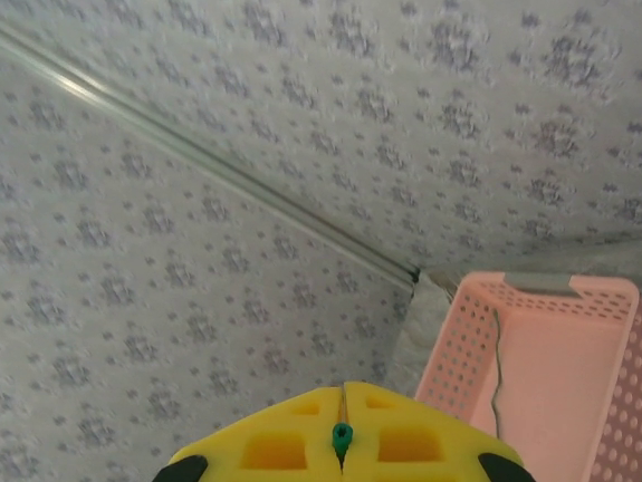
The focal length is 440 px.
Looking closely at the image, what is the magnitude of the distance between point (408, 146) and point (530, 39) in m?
0.187

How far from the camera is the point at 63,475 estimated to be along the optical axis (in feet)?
1.837

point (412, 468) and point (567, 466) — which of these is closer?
point (412, 468)

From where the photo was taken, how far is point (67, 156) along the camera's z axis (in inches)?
24.29

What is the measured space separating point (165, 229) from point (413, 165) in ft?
1.240

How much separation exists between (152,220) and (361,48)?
16.45 inches

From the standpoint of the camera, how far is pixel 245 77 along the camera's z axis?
484 millimetres

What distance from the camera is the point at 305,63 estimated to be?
1.393 ft

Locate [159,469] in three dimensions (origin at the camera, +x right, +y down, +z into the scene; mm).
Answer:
(-224, 316, 607)

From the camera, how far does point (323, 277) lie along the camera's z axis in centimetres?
75.5

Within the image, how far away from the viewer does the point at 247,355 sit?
68.1 cm

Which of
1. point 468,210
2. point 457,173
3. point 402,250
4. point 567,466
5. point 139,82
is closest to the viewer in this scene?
point 567,466

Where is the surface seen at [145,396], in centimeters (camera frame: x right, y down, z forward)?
(-24.4, 21.8, 61.4)

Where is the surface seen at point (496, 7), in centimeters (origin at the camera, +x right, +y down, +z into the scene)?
(12.1, -16.1, 29.4)

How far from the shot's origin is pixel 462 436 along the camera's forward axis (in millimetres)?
67

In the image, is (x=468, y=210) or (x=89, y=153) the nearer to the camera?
(x=468, y=210)

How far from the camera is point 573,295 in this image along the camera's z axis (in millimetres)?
402

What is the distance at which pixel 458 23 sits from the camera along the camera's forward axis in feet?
1.042

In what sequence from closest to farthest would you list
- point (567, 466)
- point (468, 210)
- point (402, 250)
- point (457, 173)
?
point (567, 466) → point (457, 173) → point (468, 210) → point (402, 250)

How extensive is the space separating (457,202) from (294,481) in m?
0.519

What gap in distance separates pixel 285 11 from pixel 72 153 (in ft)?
1.337

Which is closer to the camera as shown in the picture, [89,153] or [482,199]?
[482,199]

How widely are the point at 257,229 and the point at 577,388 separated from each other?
494mm
